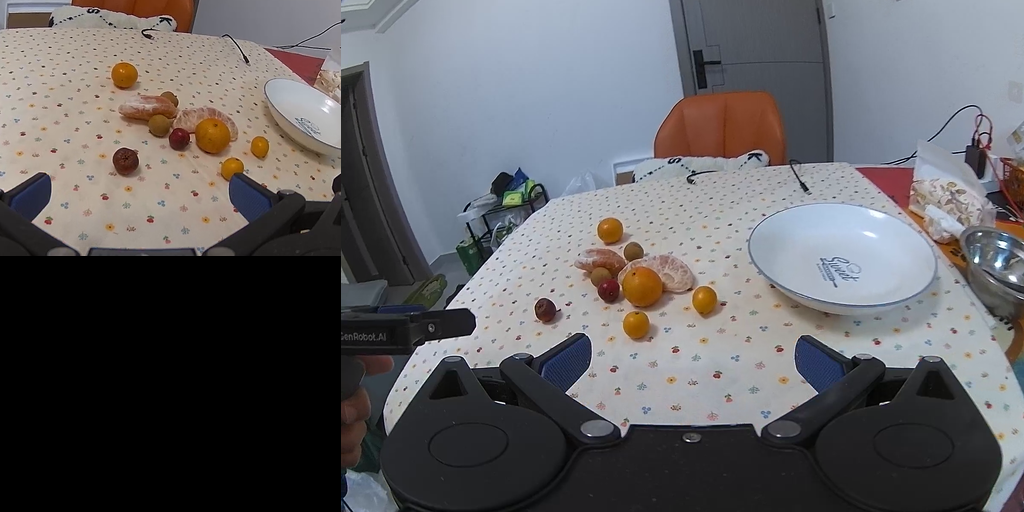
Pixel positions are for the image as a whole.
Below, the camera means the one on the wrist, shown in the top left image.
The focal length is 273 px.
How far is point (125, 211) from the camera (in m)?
0.230
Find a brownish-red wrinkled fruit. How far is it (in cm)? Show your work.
Location: (125, 161)
Endpoints: (125, 147), (125, 175)
Size in the image = 175 − 147 = 28 px
Physical size ≈ 2.8 cm
Depth = focal length × physical size / size in the image = 273 × 2.8 / 28 = 27.3 cm
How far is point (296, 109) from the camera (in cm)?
43.2
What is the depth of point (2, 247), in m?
0.056
